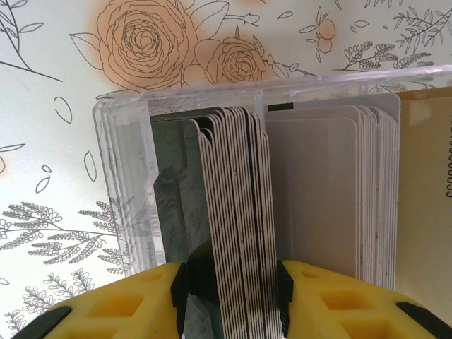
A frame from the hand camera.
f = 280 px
Laterally, the credit cards located at 236,225 lies away from the gripper tips by 0.1 centimetres right.
To bring the jaws onto the credit cards located at 236,225 vertically in the wrist view, the gripper should travel 2.5 centimetres up.
